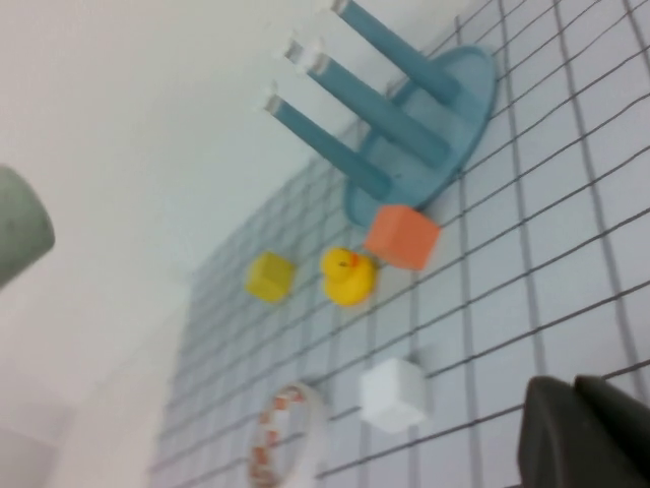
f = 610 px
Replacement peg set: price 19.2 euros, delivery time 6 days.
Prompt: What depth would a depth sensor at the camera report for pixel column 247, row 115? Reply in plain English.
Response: The camera is separated from pixel column 247, row 115 by 73.3 cm.

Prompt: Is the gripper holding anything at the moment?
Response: No, it doesn't appear to be holding or touching anything.

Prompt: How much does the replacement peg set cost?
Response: The replacement peg set costs 19.2 euros.

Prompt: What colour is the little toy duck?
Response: Yellow

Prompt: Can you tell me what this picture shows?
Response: A tilted view of a white surface marked with a dark grid, with a few small blocks, a rubber duck, a roll of tape and a blue base with upright posts on it.

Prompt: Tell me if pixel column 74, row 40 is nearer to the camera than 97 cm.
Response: Yep.

